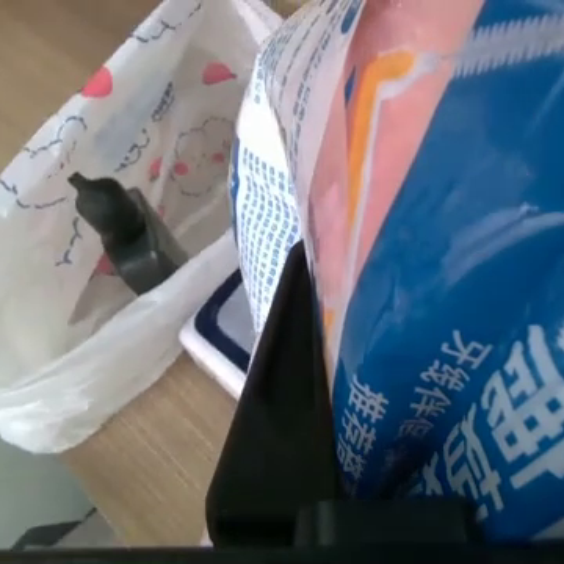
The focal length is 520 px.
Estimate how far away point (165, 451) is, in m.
0.36
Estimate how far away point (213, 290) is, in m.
0.35
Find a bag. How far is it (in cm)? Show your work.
Pixel: (43, 345)
Opposite edges: (21, 152), (215, 284)
Apparent size = sqrt((215 - 21)**2 + (284 - 152)**2) = 235 px
True size ~ 15.9 cm
Distance from the camera = focal length * true size / apparent size = 520 * 15.9 / 235 = 35.2 cm
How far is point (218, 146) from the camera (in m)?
0.48
